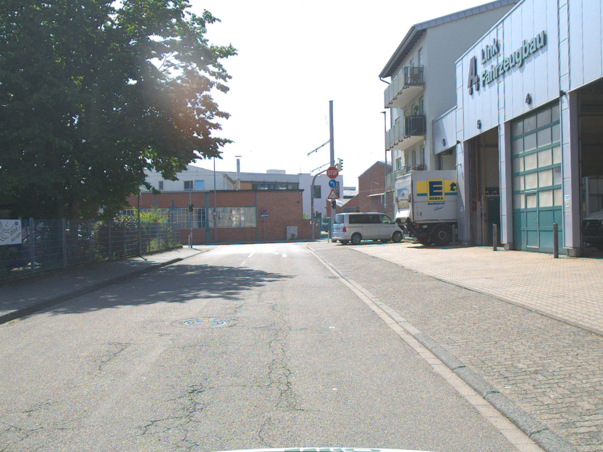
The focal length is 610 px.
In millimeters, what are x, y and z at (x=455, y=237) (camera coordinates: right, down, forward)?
(7450, 546, 29514)

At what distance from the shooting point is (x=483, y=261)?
61.4ft

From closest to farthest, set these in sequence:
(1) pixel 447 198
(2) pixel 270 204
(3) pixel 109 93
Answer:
(3) pixel 109 93, (1) pixel 447 198, (2) pixel 270 204

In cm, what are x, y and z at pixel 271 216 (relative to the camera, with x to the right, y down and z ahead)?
(-319, -96, 6392)

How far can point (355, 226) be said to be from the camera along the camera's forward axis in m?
38.8

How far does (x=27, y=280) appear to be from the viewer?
16.3 meters

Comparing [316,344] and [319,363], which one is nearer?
[319,363]

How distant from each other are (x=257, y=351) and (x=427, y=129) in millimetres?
29585

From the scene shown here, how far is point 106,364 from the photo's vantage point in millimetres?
6772

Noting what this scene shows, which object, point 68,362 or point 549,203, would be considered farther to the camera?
point 549,203

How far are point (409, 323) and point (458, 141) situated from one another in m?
21.9

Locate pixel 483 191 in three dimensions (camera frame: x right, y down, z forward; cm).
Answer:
(894, -161, 2983)

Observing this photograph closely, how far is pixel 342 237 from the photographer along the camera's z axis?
1516 inches

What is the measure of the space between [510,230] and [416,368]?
1843 centimetres

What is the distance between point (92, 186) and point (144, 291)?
9.44 meters

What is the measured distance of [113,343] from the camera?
26.3ft

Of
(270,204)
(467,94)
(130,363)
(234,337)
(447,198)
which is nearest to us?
(130,363)

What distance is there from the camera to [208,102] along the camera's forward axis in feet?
80.9

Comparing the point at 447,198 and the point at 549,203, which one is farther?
the point at 447,198

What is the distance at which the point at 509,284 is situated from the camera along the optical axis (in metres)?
12.7

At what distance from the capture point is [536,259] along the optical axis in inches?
706

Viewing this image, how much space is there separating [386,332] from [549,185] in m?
14.0

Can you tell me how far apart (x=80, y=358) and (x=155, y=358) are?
37.7 inches
